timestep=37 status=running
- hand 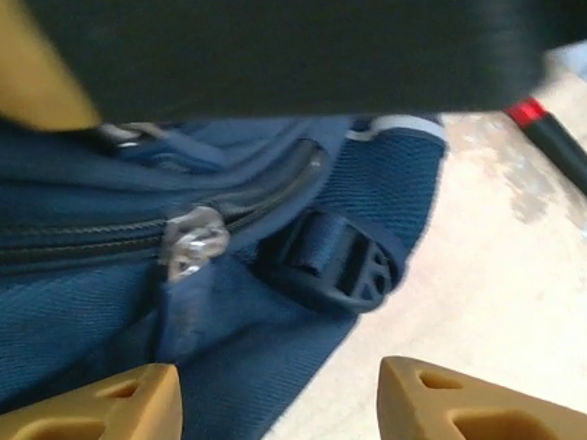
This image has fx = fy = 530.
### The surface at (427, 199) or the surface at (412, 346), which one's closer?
the surface at (427, 199)

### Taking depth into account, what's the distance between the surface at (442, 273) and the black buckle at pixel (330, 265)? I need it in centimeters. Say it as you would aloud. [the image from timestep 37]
nineteen centimetres

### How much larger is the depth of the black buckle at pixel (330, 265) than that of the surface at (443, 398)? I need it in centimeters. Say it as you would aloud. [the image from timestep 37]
nine centimetres

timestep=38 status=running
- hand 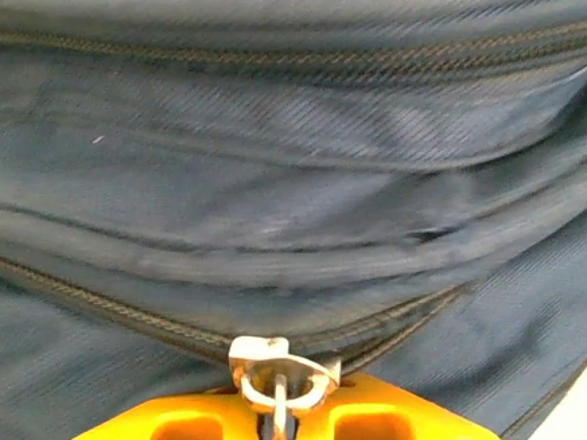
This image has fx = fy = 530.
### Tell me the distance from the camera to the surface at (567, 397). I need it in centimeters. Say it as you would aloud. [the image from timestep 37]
thirty-two centimetres

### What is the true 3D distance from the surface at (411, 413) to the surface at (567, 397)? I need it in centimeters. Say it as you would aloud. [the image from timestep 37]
twenty-nine centimetres

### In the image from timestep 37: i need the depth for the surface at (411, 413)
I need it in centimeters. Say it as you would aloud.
seven centimetres

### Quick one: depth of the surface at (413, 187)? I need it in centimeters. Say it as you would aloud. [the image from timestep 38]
eight centimetres

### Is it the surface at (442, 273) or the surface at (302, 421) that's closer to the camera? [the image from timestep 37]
the surface at (302, 421)

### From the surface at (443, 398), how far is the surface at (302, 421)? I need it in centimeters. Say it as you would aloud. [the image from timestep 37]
nineteen centimetres

